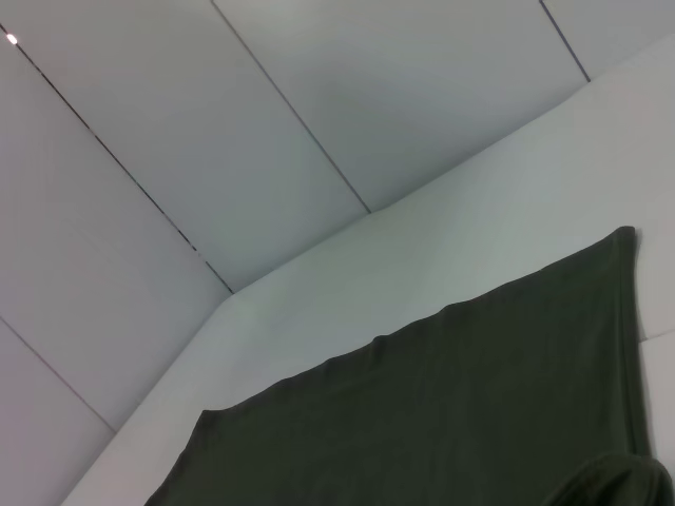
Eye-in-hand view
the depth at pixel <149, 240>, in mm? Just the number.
1227
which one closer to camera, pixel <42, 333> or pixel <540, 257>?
pixel <540, 257>
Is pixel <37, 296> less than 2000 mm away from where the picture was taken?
yes
